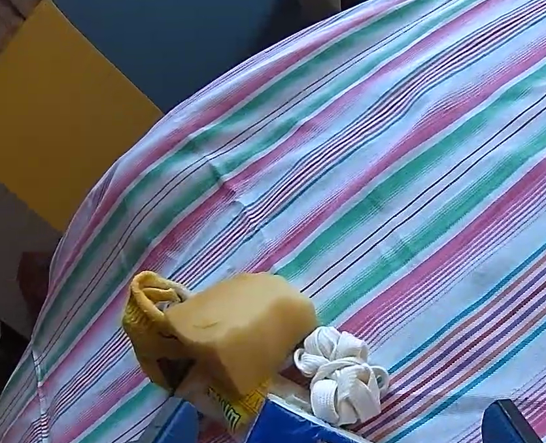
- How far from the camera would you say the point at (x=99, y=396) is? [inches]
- around 12.6 in
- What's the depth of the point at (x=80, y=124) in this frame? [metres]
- around 0.793 m
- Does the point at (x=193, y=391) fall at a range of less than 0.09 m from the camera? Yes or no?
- no
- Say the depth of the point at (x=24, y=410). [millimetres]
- around 421 mm
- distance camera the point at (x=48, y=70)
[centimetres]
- around 72.9 cm
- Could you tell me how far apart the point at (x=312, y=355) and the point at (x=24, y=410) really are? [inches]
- around 18.3 in
